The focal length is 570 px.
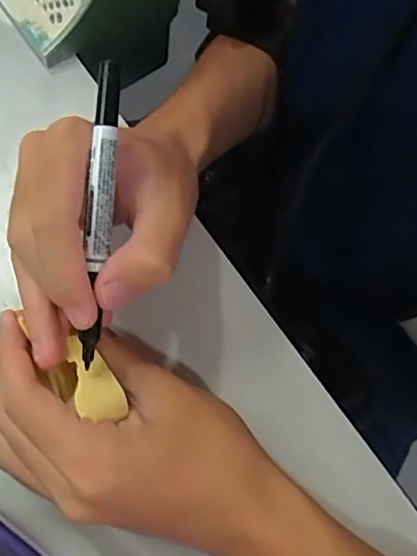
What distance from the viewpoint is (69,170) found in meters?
0.23

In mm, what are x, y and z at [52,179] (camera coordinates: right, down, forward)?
(-63, -40, 224)

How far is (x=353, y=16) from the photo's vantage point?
1.069 ft

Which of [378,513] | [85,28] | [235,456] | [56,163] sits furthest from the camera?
[85,28]

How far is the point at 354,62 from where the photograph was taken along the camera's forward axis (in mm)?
342

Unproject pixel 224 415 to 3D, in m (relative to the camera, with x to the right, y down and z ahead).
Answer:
(0.006, 0.062, 0.269)

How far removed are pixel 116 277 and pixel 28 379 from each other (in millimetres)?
59

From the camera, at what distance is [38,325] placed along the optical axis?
250 millimetres

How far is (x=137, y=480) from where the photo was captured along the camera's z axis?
0.776 feet

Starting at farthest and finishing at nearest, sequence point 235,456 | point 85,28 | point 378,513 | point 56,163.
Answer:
point 85,28 → point 378,513 → point 235,456 → point 56,163

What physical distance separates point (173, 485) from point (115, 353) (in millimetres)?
67

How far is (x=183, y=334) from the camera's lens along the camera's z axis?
0.33m

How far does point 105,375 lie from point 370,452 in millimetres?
156

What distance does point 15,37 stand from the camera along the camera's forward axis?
373mm

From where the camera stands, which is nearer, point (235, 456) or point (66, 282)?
point (66, 282)

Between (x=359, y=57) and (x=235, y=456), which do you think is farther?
(x=359, y=57)

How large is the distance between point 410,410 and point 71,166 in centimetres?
57.0

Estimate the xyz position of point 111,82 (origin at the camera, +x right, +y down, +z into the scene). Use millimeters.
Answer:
(-41, -83, 232)

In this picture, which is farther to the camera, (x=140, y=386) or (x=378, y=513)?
(x=378, y=513)

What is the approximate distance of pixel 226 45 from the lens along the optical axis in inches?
14.94

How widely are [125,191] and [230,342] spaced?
0.382 ft

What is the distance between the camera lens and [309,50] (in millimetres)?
353
